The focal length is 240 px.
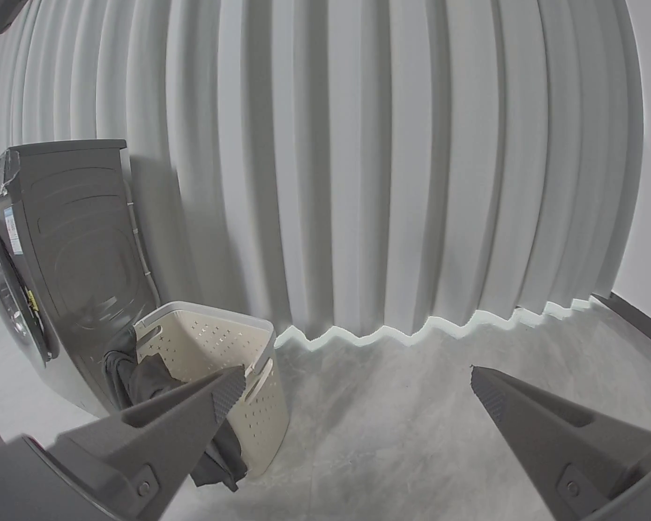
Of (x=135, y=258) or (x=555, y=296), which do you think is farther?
(x=555, y=296)

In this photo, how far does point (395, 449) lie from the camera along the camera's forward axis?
21.39 inches

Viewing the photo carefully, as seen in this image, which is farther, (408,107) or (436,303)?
(436,303)

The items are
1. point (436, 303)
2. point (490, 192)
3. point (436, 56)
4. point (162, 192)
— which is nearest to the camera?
point (436, 56)

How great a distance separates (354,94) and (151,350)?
93.8cm

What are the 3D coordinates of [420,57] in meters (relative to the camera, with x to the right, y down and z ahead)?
(0.282, -0.632, 0.576)

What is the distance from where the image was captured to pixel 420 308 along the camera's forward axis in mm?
915

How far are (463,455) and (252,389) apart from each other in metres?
0.568

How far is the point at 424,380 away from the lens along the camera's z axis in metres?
0.755

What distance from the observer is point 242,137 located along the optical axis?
702 mm

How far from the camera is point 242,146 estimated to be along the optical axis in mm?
713

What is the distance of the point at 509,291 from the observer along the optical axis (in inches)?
34.44

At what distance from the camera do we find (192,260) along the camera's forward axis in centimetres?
87.5

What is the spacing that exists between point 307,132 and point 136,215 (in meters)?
0.687

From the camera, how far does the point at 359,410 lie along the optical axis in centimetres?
68.1

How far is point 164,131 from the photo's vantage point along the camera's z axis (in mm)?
775

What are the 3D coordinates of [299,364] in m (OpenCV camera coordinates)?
(-0.102, 0.392, 0.891)

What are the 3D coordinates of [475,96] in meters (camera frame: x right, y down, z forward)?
(0.495, -0.554, 0.621)

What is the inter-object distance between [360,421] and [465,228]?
29.44 inches

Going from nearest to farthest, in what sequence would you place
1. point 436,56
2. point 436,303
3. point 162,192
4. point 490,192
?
1. point 436,56
2. point 490,192
3. point 162,192
4. point 436,303

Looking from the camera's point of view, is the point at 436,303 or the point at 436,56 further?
the point at 436,303

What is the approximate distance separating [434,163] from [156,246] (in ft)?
3.495

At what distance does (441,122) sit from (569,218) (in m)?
0.703
